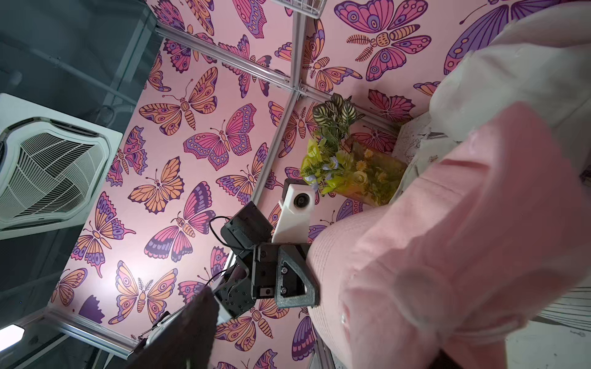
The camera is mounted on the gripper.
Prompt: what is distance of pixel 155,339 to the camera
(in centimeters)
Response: 6.5 centimeters

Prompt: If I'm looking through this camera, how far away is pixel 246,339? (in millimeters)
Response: 741 millimeters

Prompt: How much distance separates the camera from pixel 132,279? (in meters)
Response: 0.747 meters

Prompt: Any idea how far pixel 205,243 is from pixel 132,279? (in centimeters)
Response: 28.5 centimeters

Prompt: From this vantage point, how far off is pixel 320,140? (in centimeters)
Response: 70.7 centimeters

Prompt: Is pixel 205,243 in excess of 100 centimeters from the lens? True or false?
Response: false

